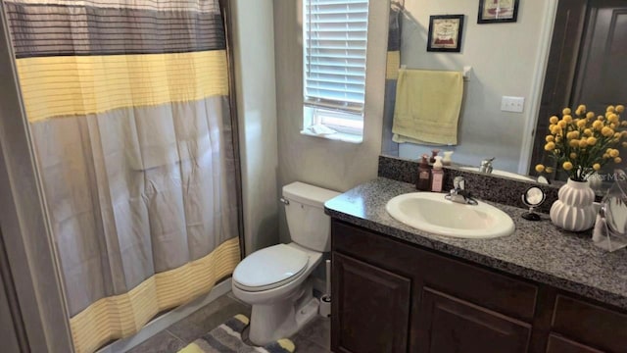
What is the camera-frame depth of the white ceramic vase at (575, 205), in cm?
150.8
